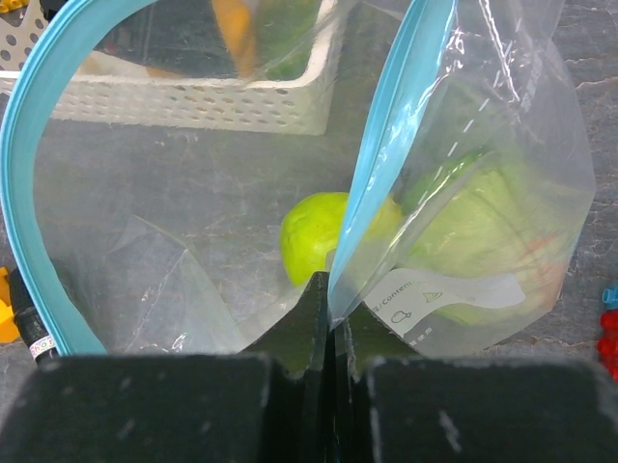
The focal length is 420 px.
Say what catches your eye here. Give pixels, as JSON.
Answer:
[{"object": "zip-top bag", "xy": [519, 145]}]

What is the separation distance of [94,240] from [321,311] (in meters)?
0.313

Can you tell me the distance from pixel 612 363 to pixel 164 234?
0.325 meters

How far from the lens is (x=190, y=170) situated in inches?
13.99

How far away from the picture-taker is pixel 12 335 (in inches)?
13.20

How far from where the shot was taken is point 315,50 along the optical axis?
258 mm

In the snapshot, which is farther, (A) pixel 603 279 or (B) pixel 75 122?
(B) pixel 75 122

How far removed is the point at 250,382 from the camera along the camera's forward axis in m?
0.033

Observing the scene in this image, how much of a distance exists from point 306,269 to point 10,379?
0.269 m

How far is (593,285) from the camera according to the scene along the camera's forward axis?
26.1cm

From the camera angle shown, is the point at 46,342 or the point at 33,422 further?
the point at 46,342

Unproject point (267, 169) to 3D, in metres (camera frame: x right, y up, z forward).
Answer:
(-0.032, 0.050, 0.339)

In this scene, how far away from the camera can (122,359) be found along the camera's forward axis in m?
0.035

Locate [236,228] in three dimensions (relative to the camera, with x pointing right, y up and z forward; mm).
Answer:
(-56, 3, 332)

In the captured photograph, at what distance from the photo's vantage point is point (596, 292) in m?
0.260

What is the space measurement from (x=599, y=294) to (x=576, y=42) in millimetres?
193

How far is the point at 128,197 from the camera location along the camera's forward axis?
363mm

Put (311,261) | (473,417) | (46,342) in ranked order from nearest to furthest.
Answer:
(473,417), (311,261), (46,342)
